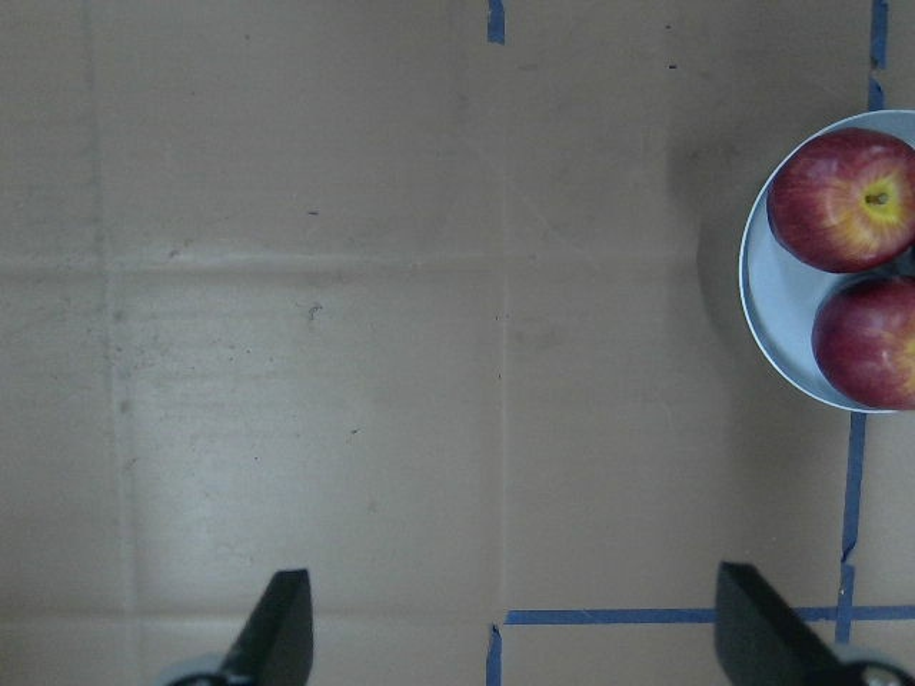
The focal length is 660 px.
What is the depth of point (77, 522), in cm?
43.6
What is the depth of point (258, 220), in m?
0.416
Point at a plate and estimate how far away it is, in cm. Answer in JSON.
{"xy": [782, 292], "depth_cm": 41.4}
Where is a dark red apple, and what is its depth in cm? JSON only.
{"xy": [839, 203], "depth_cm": 35.0}
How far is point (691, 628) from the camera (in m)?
0.450
